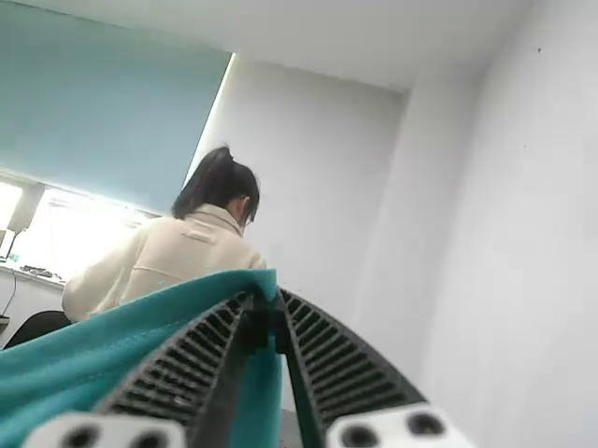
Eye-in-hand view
The camera is separated from the spot at 360,41 by 1.64 m.
The camera is separated from the spot at 434,291 by 1.38 m.
The camera is separated from the spot at 51,16 by 2.07 m.
The camera is separated from the spot at 300,226 by 1.66 m.
The camera is separated from the spot at 359,229 by 1.63 m.
The camera is separated from the spot at 251,101 by 1.84 m.
